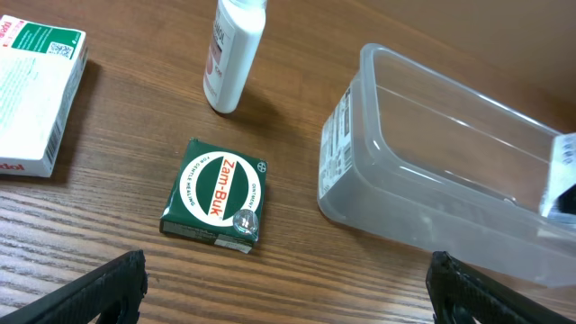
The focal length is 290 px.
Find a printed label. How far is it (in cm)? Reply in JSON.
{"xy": [222, 35], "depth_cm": 20.9}
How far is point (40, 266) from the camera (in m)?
0.159
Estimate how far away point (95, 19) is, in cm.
27.7
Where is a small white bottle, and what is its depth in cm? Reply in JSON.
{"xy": [232, 58], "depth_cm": 21.9}
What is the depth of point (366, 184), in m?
0.189
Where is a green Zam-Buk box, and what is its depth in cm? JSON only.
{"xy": [212, 211], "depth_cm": 18.8}
